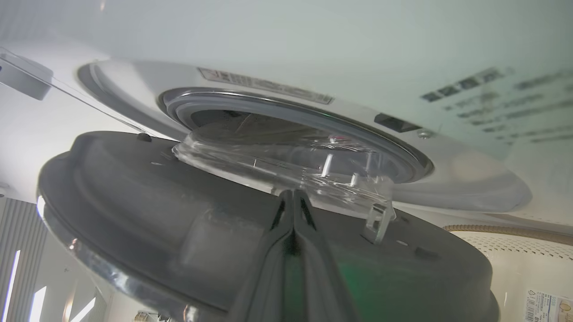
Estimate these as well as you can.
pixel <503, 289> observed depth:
39.3 cm
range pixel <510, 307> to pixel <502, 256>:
9.9 cm
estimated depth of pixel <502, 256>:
38.0 cm
